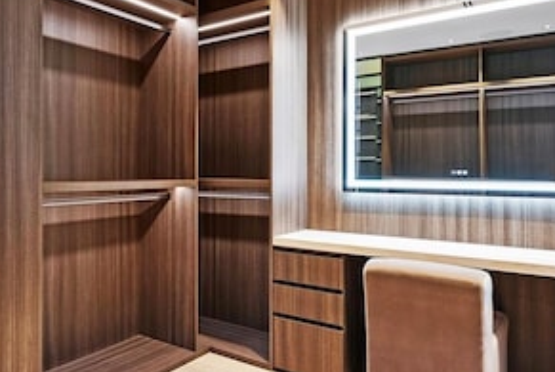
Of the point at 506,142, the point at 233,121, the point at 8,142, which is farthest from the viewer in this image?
the point at 233,121

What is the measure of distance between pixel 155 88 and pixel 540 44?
212 centimetres

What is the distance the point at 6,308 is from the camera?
1.90m

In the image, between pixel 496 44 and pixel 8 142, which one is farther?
pixel 496 44

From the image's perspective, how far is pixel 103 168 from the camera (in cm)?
301

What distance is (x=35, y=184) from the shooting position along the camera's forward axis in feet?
6.61

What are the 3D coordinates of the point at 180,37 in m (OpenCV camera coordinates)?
(-0.64, -0.97, 3.15)

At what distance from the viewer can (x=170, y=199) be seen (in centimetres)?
322

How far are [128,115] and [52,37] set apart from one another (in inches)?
29.2

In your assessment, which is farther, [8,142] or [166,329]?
[166,329]

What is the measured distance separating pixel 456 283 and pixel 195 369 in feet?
5.08

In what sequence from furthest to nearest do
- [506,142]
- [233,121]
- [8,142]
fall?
[233,121]
[506,142]
[8,142]

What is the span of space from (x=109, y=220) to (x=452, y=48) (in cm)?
226

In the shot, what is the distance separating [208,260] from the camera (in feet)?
12.2

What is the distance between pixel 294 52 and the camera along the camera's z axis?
3.32 meters

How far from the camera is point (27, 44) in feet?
6.41

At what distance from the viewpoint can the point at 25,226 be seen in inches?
77.8

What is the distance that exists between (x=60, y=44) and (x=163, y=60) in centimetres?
72

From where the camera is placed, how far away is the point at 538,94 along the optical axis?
2.93m

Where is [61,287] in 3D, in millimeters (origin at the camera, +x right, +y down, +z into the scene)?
(-1285, 606, 2776)

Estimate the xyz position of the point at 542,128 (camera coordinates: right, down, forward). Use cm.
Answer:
(126, -30, 292)

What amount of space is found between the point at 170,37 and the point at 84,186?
1.31 metres

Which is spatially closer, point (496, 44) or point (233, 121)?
point (496, 44)
